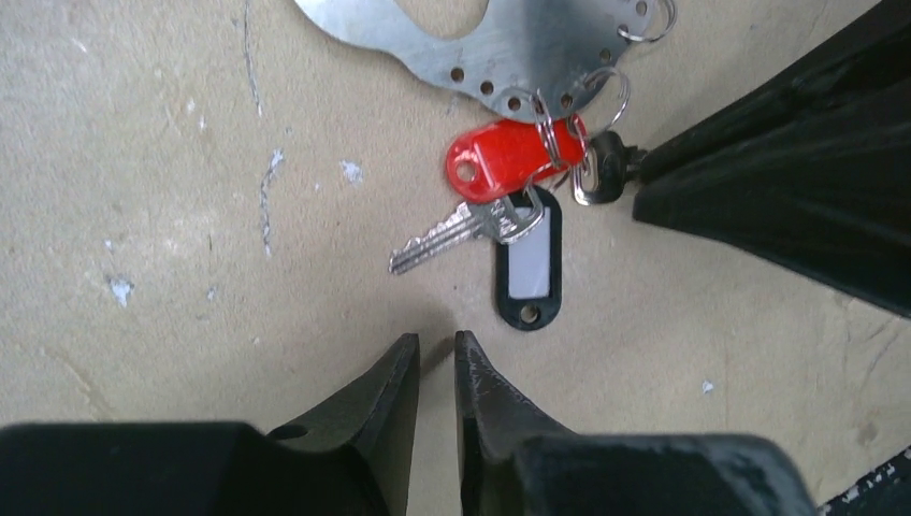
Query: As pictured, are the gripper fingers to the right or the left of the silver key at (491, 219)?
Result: left
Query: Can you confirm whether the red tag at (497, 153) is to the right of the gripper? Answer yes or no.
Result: yes
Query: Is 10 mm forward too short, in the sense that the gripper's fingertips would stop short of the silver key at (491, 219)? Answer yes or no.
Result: yes
